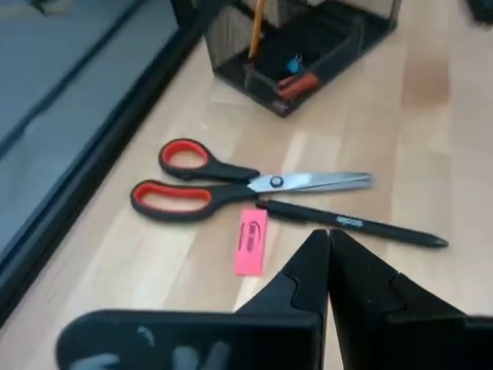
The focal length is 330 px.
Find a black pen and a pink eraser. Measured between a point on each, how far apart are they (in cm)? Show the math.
Black pen: at (280, 210), depth ≈ 25.8 cm
Pink eraser: at (249, 260), depth ≈ 23.7 cm
Difference across the image ≈ 4.1 cm
Depth difference = 25.8 - 23.7 = 2.1 cm
Straight-line distance = sqrt(difference across the image^2 + depth difference^2) = sqrt(4.1^2 + 2.1^2) = 4.6 cm
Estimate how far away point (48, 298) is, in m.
0.230
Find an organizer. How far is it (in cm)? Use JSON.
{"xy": [317, 35], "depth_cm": 34.6}
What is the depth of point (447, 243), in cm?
23.9
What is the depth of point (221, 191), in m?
0.268
